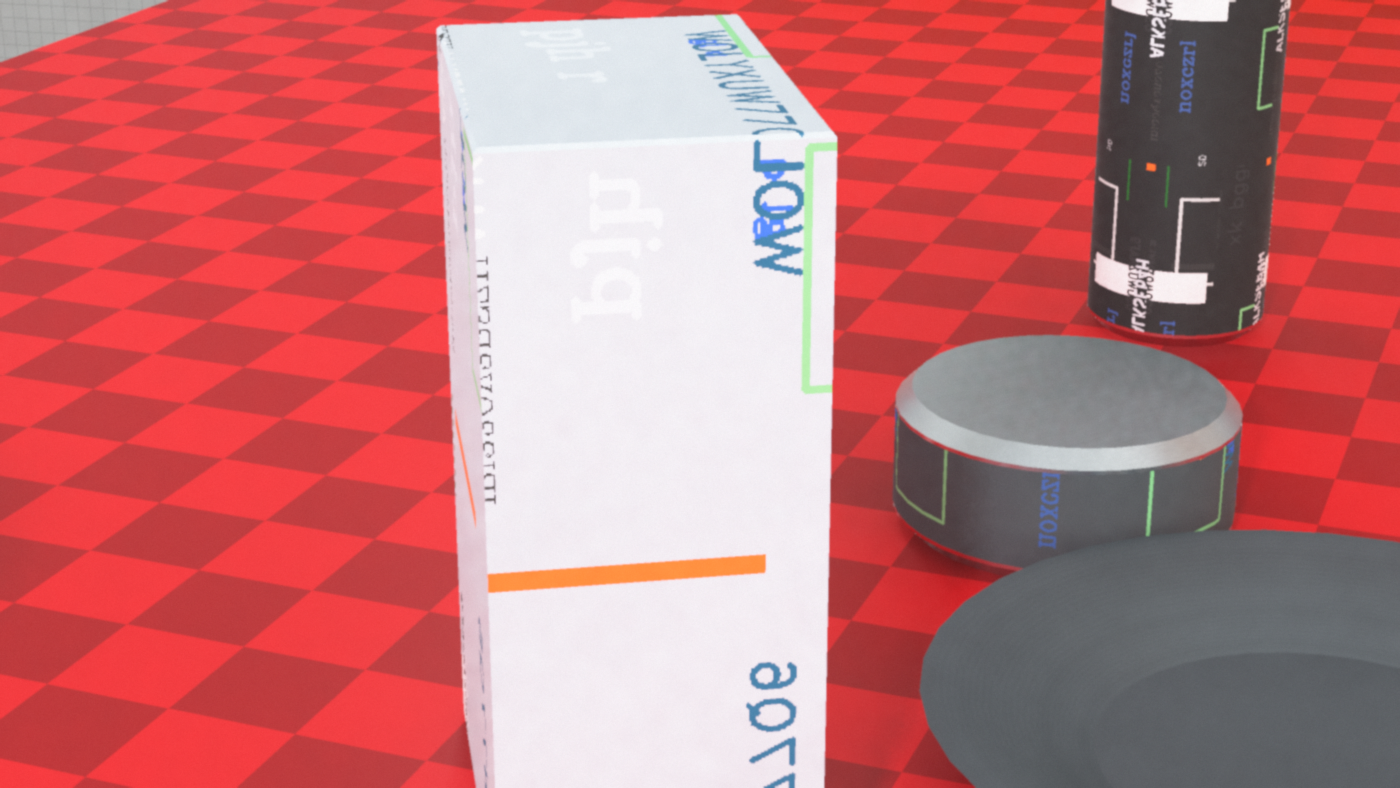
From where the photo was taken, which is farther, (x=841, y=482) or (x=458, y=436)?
(x=841, y=482)

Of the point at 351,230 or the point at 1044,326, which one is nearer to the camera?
the point at 1044,326

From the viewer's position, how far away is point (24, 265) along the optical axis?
2.657 ft

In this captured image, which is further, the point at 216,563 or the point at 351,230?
the point at 351,230

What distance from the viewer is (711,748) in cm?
43.8

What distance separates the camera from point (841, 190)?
2.916 ft

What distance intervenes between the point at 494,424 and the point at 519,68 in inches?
2.78

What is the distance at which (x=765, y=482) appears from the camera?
42.1 cm

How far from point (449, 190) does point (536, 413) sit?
70 millimetres

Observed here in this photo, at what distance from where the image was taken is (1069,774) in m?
0.486

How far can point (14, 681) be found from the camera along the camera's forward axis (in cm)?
54.1

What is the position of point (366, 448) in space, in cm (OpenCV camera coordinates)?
(-9.0, 1.5, 66.5)

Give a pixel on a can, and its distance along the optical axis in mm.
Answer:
(1060,448), 574 mm

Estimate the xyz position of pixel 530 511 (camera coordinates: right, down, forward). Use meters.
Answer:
(-0.029, 0.020, 0.416)

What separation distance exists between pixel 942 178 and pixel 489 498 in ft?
1.685

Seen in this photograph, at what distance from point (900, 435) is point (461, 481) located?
15.6 cm

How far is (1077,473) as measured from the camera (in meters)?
0.572

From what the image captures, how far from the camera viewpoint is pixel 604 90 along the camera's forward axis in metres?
0.426
